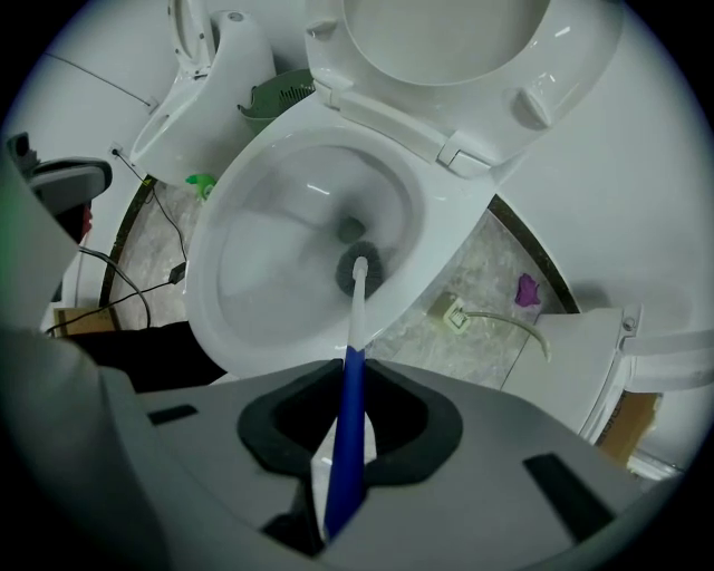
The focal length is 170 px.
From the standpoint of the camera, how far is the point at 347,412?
8.7cm

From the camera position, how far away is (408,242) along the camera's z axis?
22.8cm

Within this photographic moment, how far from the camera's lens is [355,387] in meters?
0.100

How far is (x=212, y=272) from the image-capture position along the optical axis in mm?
222

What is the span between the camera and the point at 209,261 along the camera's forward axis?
0.214m

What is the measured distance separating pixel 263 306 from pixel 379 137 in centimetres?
35.2

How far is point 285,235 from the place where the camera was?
351 millimetres

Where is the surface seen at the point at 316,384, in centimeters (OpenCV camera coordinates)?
(-2.0, 5.2, 7.5)

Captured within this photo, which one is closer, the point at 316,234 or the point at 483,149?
the point at 483,149

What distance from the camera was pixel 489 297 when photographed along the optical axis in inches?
23.68

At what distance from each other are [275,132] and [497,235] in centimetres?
87.6

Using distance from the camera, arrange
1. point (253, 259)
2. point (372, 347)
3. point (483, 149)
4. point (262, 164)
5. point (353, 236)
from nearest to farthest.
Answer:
point (483, 149), point (262, 164), point (253, 259), point (353, 236), point (372, 347)

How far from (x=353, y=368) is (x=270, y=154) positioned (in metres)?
0.324

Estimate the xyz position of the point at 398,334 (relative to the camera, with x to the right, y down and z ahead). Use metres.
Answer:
(0.151, 0.195, 0.584)

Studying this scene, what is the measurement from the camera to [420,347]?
22.89 inches

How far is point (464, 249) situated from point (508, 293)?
302mm

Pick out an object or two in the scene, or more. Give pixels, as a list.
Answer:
- brush (357, 293)

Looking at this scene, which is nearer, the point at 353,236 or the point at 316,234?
the point at 316,234
